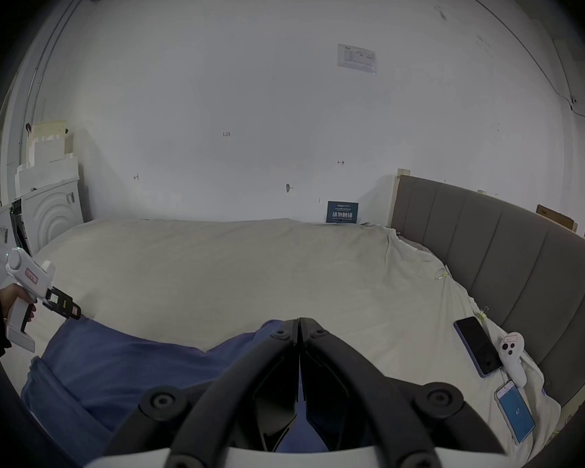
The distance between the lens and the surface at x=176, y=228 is 860 mm.
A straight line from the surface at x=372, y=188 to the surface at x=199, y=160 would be 965 mm long.
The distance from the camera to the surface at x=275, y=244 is 728 mm.
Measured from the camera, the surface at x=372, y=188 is 1011 mm away.
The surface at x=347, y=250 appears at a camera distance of 686 mm.
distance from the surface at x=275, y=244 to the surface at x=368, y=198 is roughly 623 mm
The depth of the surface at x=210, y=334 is 328 mm.
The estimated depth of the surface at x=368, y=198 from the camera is 1031 mm.
